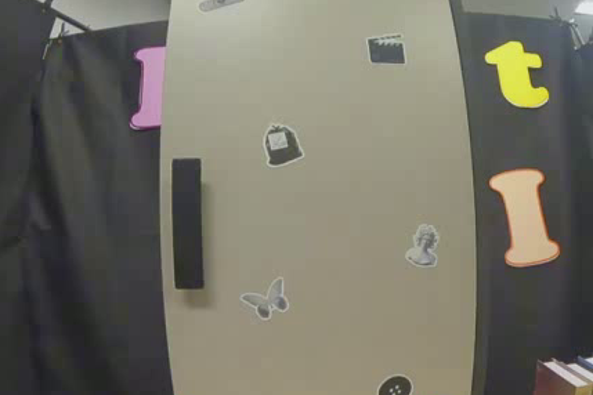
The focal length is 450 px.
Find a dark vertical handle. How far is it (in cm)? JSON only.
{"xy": [187, 223], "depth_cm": 45.9}
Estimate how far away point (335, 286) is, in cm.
48.2
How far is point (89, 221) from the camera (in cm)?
110.9
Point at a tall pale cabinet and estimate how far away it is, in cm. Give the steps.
Pixel: (319, 217)
Endpoints: (159, 219), (477, 227)
Size in the image = sqrt((477 - 159)^2 + (227 - 219)^2) = 318 px
Real size: about 34.3 cm
Distance = focal length * real size / size in the image = 450 * 34.3 / 318 = 48.5 cm
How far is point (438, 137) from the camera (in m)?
0.479
